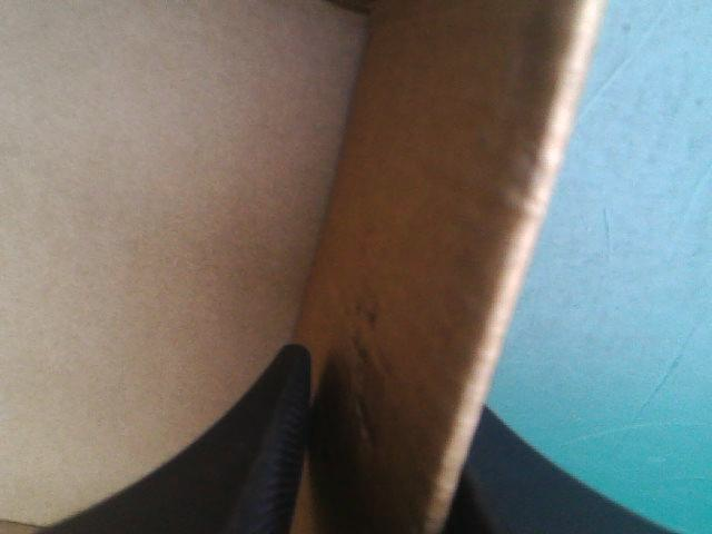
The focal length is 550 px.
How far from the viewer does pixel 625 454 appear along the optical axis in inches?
7.31

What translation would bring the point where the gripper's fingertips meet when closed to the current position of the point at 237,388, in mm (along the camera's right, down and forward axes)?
(-37, 12, 43)

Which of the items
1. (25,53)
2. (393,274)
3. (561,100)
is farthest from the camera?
(25,53)

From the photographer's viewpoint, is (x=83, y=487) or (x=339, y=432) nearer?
(x=339, y=432)

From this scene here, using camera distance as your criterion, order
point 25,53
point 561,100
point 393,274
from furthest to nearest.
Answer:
point 25,53, point 393,274, point 561,100

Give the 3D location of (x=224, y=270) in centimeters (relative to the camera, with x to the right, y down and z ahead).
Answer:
(-3.7, 0.8, 15.6)

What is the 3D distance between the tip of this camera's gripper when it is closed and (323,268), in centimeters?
3.3

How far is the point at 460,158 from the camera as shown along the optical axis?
77mm

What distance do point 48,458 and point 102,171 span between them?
9.0 centimetres

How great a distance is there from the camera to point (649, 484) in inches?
7.47

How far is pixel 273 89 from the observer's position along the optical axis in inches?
5.66

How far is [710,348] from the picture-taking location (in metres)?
0.177

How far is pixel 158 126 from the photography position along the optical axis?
14.4 centimetres

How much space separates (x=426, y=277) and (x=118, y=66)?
0.104 metres

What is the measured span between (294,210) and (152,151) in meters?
0.040

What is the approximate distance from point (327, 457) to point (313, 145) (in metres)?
0.079

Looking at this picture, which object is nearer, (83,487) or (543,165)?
(543,165)

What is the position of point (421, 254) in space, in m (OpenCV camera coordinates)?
(0.010, 0.002, 0.084)

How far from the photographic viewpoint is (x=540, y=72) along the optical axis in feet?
0.211

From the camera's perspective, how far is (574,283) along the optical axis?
16.8 centimetres

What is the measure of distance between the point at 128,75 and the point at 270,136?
3.8 centimetres

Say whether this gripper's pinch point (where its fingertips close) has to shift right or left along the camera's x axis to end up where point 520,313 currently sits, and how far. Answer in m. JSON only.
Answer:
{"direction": "right", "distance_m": 0.049}

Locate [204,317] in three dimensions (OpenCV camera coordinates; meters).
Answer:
(-0.043, 0.022, 0.159)

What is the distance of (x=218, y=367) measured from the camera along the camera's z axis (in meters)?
0.163

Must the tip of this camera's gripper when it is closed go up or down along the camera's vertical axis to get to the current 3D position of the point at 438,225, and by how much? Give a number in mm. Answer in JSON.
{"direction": "up", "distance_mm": 34}

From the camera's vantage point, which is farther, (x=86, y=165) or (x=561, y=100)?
(x=86, y=165)

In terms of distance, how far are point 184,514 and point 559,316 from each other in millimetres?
136
